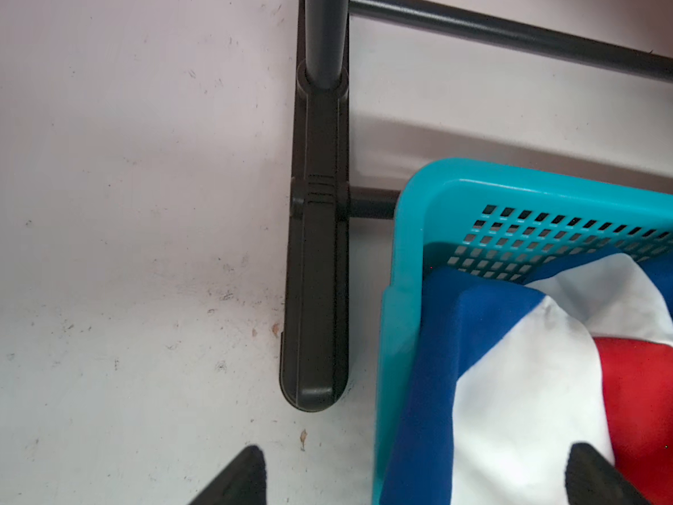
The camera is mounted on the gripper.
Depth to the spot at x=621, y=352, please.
Around 0.146 m.
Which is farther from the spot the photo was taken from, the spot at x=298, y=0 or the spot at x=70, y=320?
The spot at x=298, y=0.
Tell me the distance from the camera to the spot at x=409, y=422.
Around 0.136 m.
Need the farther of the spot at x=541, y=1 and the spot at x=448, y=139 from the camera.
The spot at x=541, y=1.
